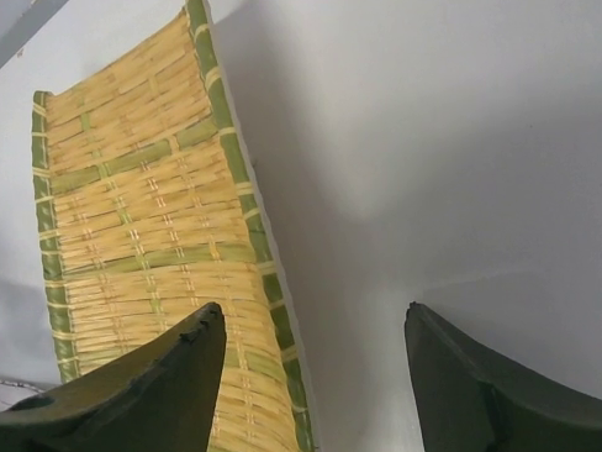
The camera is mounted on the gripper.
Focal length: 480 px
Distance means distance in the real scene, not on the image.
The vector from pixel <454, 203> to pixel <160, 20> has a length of 0.15 m.
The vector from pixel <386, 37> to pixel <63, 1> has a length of 0.20 m.
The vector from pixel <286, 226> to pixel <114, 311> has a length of 0.11 m.
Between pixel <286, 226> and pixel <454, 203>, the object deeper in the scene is pixel <286, 226>.
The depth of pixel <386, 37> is 0.14 m.
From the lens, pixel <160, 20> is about 0.21 m away.
